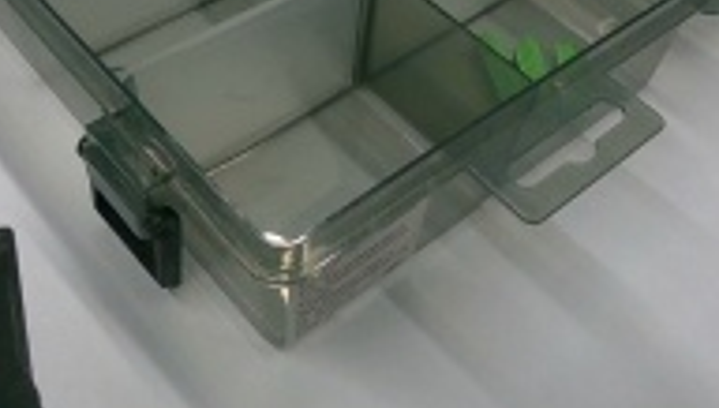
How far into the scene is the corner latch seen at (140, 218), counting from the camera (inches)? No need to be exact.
~6 inches
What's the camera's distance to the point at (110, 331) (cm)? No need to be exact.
~17 centimeters
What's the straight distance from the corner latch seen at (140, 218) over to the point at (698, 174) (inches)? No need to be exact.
~5 inches
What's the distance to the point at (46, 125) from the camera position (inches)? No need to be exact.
~8 inches
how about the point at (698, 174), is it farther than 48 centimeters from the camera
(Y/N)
N
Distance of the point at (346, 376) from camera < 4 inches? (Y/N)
N
